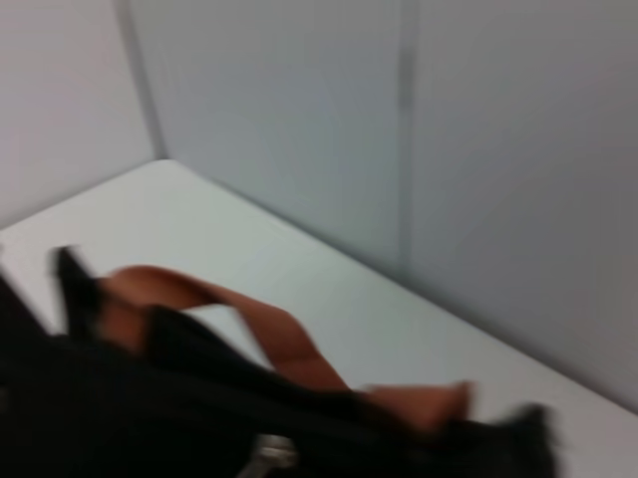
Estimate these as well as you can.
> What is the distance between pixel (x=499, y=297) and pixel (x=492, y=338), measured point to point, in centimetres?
4.2 cm
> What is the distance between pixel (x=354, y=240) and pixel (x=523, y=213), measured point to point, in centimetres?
20.5 cm
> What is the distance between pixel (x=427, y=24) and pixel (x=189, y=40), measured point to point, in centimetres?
32.0 cm
